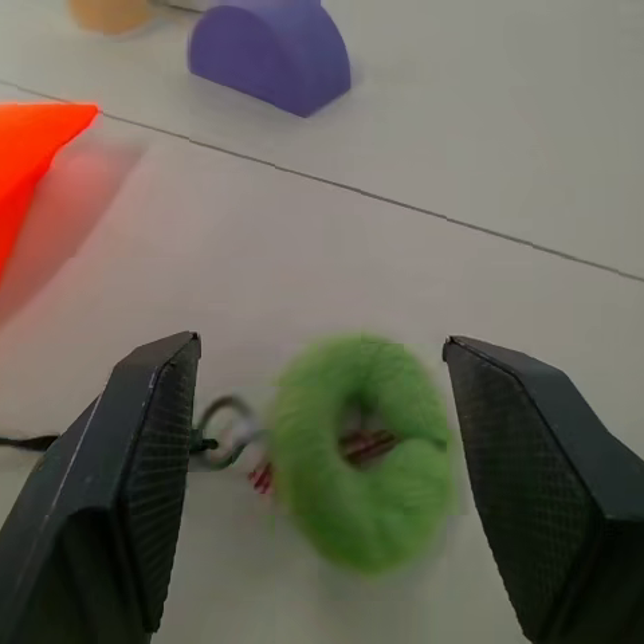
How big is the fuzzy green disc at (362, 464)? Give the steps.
Actual size ≈ 6.6 cm
Edge pixels: (345, 336), (378, 572)
Size in pixels = sqrt((378 - 345)^2 + (572 - 336)^2) = 238 px
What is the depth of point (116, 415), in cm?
6.8
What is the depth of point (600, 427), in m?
0.066
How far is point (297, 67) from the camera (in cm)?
30.8
